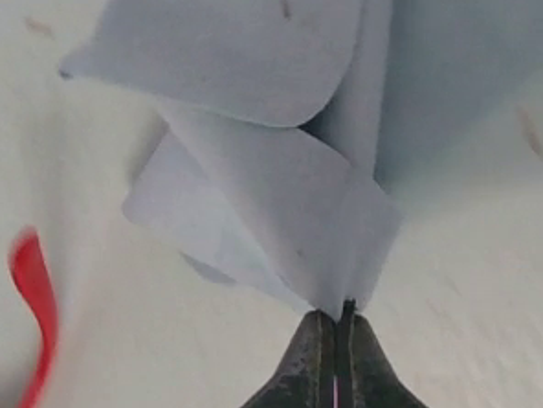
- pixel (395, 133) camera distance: 155mm
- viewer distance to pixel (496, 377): 168mm
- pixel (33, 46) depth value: 179mm
